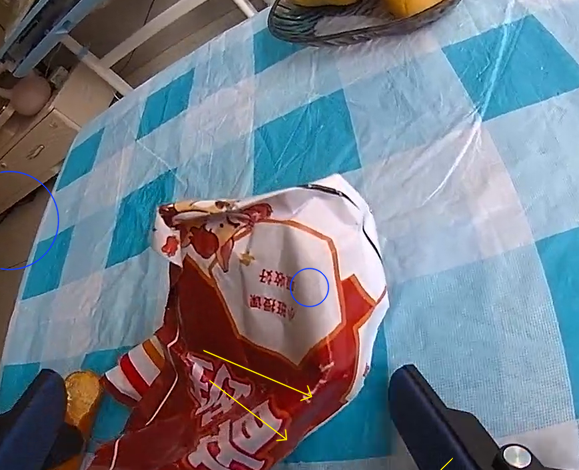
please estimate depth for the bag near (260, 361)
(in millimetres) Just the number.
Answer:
104
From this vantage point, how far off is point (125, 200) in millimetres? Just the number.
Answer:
259
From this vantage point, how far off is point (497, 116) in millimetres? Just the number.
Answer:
143
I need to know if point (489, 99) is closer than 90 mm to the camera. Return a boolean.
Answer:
false
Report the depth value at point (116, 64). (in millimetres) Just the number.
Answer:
1481
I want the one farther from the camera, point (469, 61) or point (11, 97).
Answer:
point (11, 97)
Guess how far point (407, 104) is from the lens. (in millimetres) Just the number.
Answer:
172
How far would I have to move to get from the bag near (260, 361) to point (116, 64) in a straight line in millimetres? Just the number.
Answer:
1710
